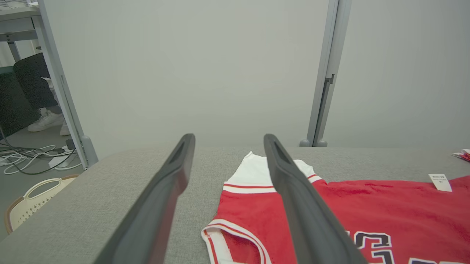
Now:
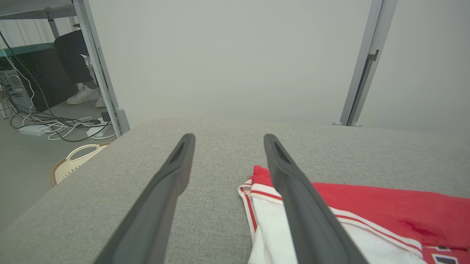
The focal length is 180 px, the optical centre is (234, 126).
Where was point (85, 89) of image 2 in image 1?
[49, 114]
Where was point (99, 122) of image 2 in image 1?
[63, 151]
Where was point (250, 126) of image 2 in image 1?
[219, 154]
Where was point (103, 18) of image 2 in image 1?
[66, 46]
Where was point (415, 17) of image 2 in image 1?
[362, 44]
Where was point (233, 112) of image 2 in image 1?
[206, 135]
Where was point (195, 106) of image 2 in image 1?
[167, 131]
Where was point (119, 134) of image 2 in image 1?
[86, 163]
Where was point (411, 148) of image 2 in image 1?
[365, 167]
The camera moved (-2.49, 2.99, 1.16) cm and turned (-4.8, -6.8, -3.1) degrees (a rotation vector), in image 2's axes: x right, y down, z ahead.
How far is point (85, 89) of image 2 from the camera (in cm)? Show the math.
In image 1: (49, 114)
Lens distortion: too large to triangulate
Depth ≈ 161.6 cm
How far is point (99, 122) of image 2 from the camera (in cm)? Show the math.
In image 1: (63, 151)
Lens distortion: too large to triangulate
Depth ≈ 119.9 cm
